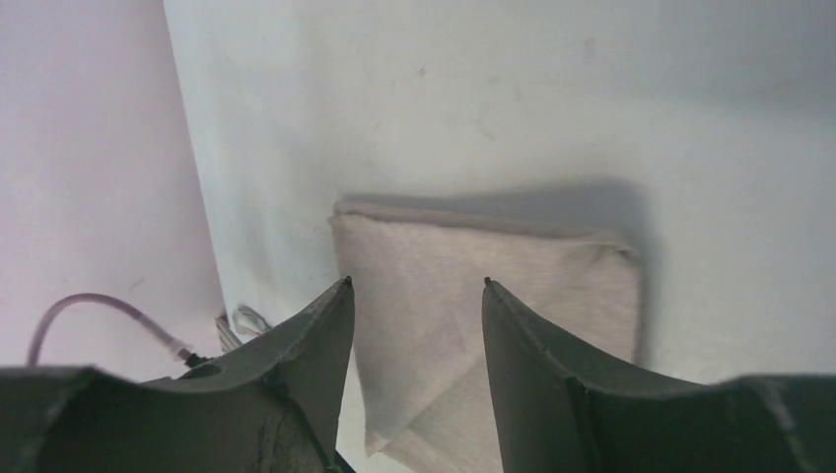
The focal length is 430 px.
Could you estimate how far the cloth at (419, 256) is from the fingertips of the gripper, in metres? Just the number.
0.150
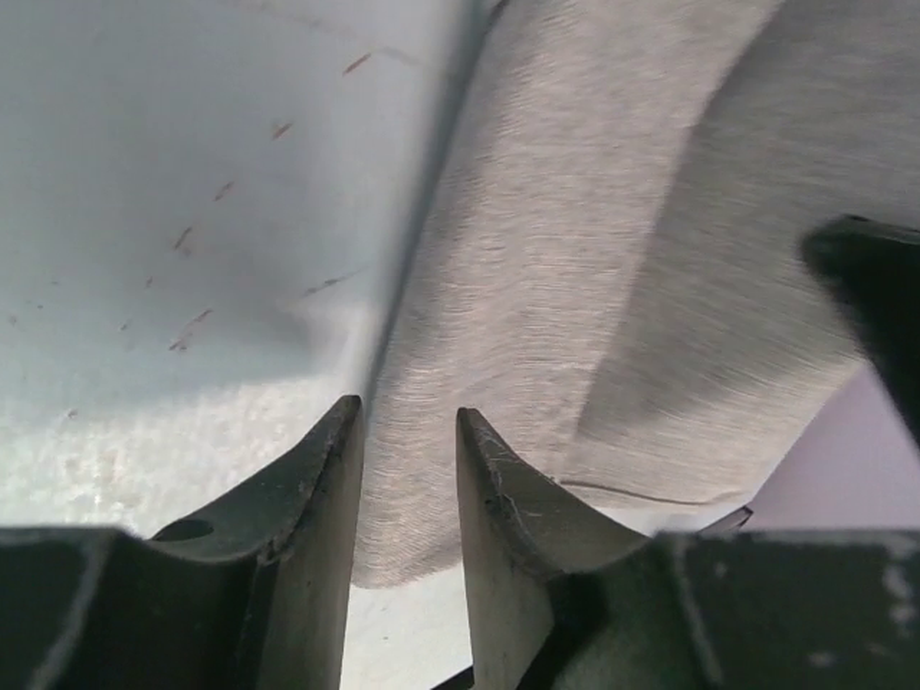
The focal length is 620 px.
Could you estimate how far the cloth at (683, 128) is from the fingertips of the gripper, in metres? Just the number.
0.110
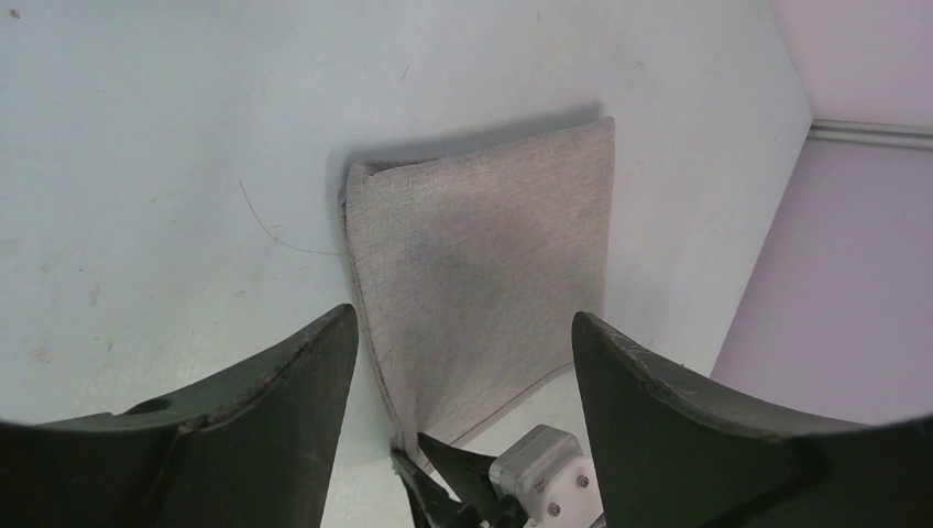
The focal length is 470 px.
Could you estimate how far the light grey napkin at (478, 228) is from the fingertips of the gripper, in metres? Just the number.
0.196
